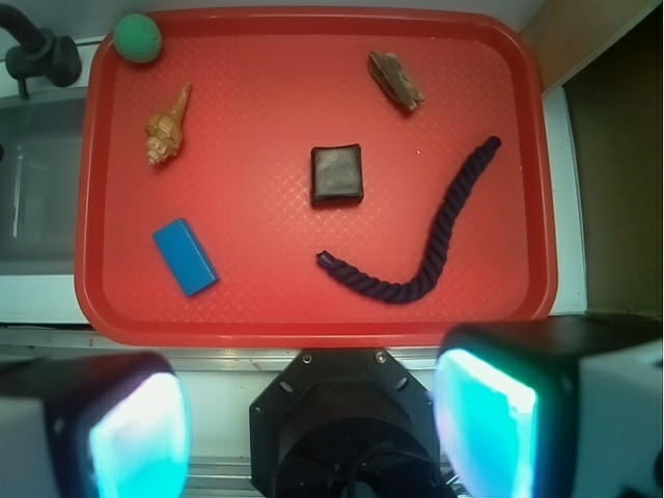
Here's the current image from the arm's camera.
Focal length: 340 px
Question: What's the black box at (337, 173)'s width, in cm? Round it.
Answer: Somewhere near 4cm.

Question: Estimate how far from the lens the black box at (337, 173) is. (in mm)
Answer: Around 292mm.

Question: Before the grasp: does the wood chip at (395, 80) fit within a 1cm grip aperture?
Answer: No

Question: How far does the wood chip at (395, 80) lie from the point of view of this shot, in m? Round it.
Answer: The camera is 0.30m from the wood chip at (395, 80).

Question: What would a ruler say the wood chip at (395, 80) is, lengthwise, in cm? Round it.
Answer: Estimated 7cm.

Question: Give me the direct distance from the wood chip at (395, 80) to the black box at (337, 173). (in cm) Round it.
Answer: 10cm

